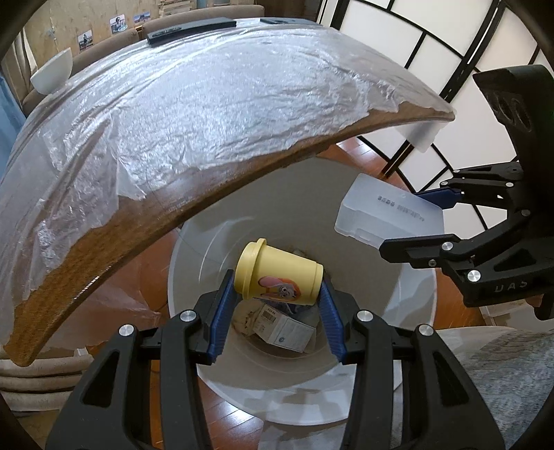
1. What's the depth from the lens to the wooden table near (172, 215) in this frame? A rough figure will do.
90 millimeters
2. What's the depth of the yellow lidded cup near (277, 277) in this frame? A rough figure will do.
101 millimeters
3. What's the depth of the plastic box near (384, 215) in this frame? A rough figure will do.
133 millimeters
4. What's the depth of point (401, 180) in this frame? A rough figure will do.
1118 millimeters
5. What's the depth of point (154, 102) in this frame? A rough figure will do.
123 millimeters
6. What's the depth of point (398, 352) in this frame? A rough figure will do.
57 millimeters
